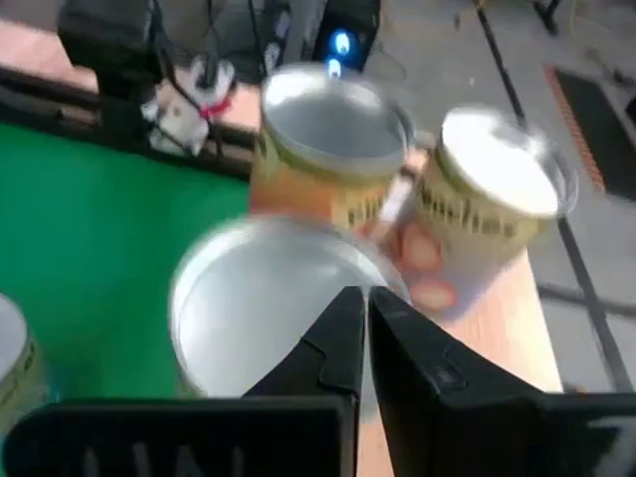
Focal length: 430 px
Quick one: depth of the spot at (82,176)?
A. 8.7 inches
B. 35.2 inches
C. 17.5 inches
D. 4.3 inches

C.

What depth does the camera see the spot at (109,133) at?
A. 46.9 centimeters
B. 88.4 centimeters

A.

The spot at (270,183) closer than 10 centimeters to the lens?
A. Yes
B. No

B.

